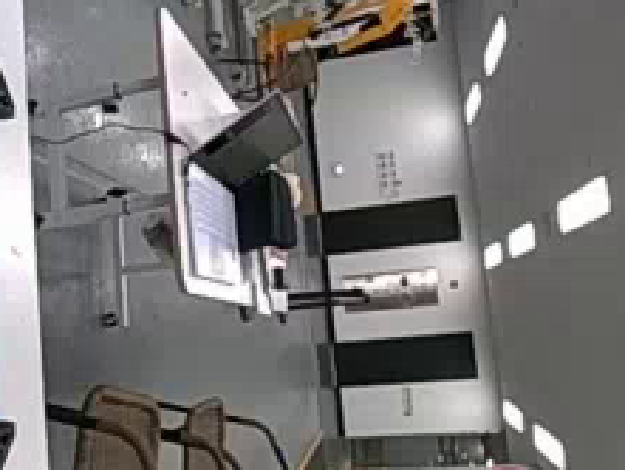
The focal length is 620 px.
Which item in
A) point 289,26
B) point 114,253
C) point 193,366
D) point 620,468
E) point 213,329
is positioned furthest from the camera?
point 289,26

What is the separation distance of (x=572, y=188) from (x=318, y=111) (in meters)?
3.350

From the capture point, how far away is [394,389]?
816.0 centimetres

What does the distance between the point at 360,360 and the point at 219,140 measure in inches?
283.23

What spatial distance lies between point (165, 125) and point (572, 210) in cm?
496.3

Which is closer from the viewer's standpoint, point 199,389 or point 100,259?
point 100,259

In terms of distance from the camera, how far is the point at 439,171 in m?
7.846

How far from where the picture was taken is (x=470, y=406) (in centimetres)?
810.3

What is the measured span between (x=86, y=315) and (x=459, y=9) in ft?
22.049

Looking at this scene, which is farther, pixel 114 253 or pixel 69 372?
pixel 114 253

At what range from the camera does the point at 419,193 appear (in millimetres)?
7823

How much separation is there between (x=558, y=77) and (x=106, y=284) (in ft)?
14.820

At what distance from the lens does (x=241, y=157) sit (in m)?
1.417

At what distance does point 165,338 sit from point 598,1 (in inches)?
149.08

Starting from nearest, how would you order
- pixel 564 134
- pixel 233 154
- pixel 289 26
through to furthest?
1. pixel 233 154
2. pixel 564 134
3. pixel 289 26

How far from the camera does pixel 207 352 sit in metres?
3.723

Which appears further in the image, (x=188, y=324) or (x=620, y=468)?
(x=620, y=468)

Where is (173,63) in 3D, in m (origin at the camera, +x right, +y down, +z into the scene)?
(-0.294, -0.360, 1.281)

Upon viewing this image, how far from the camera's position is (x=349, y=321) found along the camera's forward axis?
814.4 centimetres

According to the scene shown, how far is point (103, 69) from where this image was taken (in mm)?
2634

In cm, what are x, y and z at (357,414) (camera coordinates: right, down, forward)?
(57.8, 239.7, 820.6)

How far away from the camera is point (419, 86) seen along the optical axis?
7769 millimetres

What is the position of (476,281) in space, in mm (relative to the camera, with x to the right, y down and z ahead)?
(1990, 590, 7907)
